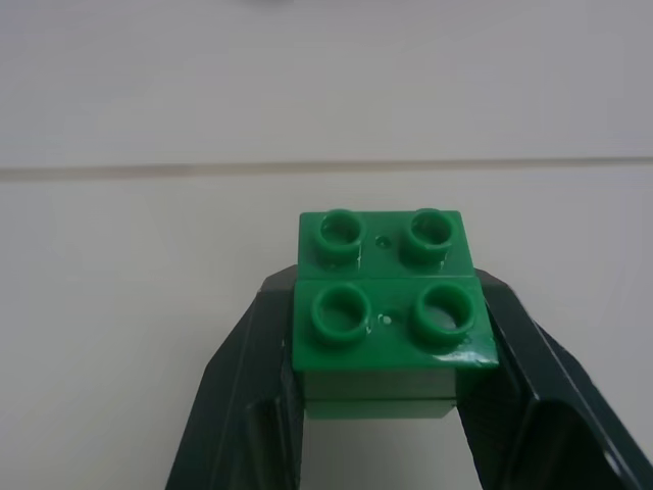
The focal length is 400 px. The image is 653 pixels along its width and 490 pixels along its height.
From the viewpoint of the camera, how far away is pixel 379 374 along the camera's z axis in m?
0.066

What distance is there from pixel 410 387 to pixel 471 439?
0.017 metres

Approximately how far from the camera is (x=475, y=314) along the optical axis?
0.065 m

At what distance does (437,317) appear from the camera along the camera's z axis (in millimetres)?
68

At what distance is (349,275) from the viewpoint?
0.245 ft

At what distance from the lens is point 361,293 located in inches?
2.63

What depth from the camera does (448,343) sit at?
2.52 inches

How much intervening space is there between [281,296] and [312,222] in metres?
0.016

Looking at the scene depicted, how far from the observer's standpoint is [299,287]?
7.2cm

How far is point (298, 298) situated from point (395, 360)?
0.064 feet

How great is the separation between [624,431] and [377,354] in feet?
0.121

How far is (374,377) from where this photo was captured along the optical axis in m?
0.067

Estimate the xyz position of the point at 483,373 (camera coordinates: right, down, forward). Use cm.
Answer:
(2.5, 2.1, 6.5)

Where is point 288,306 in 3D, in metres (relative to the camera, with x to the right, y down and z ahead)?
(-0.007, 0.011, 0.073)

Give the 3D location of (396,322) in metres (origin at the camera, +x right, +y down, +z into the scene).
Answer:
(0.012, 0.013, 0.068)

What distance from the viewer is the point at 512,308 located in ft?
0.235
